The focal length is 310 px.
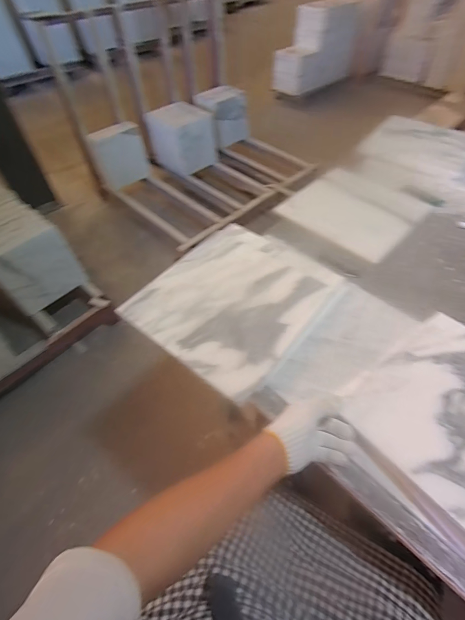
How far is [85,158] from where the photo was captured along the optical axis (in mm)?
1824

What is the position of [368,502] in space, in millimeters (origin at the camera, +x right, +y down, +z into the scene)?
(192, 271, 440)

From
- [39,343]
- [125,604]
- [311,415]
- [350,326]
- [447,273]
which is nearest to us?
[125,604]

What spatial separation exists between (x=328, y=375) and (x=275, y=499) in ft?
0.792

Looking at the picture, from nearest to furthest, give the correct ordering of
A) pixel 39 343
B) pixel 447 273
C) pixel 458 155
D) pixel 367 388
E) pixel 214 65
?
pixel 367 388, pixel 447 273, pixel 458 155, pixel 39 343, pixel 214 65

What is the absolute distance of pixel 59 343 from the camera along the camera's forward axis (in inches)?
53.29

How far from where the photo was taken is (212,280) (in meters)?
0.634

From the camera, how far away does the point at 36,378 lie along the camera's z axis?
1348 millimetres

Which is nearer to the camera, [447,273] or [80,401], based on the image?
[447,273]

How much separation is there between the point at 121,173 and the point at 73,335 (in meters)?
1.099

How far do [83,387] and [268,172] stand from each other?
188.0cm

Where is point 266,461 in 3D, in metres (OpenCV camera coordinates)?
(0.040, 0.181, 0.372)

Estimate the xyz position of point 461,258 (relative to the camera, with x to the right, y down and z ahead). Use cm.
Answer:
(54.2, -12.1, 74.0)

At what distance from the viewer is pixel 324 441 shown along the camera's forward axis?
45.3 cm

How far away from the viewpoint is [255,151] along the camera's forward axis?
2.215 m

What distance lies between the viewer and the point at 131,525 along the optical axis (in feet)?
1.037

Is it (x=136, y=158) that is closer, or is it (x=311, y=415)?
(x=311, y=415)

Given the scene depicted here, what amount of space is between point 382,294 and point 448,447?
0.971 ft

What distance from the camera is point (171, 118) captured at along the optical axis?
183.7cm

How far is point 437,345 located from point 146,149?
2.021 metres

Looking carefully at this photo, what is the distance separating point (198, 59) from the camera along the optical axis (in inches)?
83.12

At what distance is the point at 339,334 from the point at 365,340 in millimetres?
46

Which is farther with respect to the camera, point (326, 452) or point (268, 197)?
point (268, 197)
